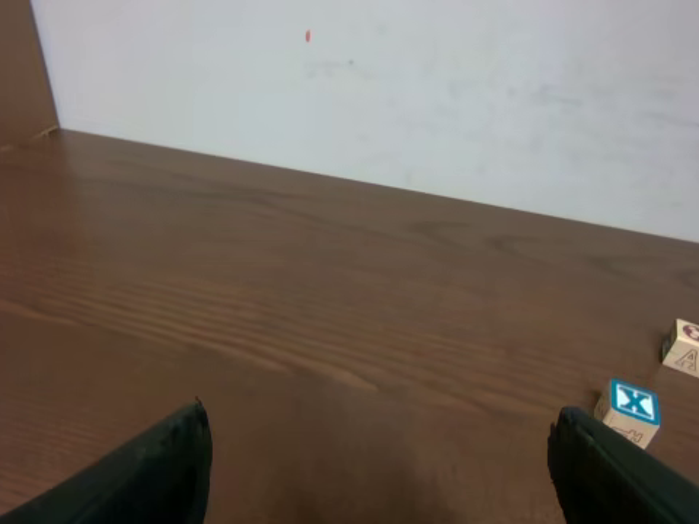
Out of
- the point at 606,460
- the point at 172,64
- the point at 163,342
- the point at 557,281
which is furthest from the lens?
the point at 172,64

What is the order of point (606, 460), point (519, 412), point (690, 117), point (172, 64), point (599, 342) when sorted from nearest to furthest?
point (606, 460)
point (519, 412)
point (599, 342)
point (690, 117)
point (172, 64)

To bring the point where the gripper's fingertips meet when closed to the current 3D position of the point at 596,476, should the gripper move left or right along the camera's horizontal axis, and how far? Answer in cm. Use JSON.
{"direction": "right", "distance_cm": 3.6}

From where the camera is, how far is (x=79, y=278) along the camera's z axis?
15.83 inches

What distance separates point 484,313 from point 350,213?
20.7 cm

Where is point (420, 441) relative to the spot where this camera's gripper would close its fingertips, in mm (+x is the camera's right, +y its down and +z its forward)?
(38, 77, 194)

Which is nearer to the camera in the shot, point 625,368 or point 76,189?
point 625,368

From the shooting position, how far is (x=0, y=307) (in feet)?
1.20

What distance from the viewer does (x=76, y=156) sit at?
2.012 feet

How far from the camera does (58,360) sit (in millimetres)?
325

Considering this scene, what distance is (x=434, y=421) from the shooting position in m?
0.30

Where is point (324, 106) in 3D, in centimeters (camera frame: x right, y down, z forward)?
(-3.0, -19.0, 58.2)

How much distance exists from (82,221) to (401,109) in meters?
0.36

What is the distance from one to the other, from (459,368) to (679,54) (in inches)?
16.18

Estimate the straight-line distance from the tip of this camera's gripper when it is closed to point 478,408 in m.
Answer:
0.24

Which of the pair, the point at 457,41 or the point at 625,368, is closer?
the point at 625,368

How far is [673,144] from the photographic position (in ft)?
1.66

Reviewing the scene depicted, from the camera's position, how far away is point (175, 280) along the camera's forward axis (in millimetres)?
409

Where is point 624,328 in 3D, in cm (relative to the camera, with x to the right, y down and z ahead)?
(24.2, 5.8, 39.9)

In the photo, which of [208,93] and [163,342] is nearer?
[163,342]

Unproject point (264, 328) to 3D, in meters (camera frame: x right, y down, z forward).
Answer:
(-0.064, 0.051, 0.366)

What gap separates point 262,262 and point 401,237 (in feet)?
0.49

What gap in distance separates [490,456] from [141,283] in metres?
0.30

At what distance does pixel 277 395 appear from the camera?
31.1 cm

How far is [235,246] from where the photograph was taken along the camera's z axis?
1.515ft

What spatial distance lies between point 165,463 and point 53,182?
22.41 inches

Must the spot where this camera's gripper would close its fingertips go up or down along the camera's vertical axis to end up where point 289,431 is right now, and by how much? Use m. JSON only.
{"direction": "down", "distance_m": 0.069}
